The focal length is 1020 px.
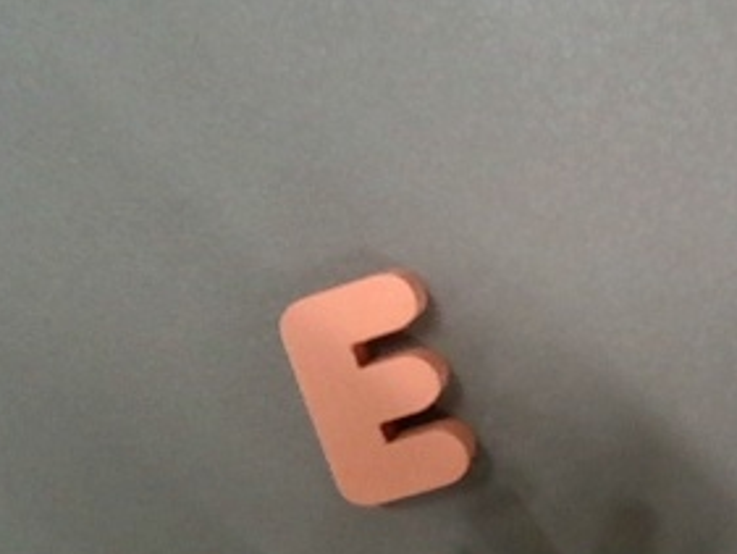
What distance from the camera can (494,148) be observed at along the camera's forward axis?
0.146 meters

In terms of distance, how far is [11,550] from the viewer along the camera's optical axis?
175mm

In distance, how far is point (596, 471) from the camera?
14.8cm

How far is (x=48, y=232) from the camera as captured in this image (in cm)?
16.5

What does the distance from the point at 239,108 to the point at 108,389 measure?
48mm

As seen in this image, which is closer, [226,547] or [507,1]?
[507,1]

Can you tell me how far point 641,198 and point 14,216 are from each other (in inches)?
3.71

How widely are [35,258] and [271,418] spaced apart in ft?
0.141

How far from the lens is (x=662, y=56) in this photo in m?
0.138

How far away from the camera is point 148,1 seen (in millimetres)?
156

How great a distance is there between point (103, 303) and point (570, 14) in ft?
0.270

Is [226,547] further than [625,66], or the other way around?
[226,547]

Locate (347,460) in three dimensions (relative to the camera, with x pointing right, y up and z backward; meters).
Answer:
(-0.003, -0.027, -0.149)

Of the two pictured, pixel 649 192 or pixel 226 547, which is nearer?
pixel 649 192

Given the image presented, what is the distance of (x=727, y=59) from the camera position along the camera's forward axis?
13.5cm

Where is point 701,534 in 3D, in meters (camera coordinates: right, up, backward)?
(0.050, -0.039, -0.145)

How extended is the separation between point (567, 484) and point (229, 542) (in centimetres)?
5.5

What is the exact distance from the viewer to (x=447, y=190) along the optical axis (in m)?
0.148

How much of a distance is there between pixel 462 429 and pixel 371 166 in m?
0.040

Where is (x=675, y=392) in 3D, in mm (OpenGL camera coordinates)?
(45, -17, -143)

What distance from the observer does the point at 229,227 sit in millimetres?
158
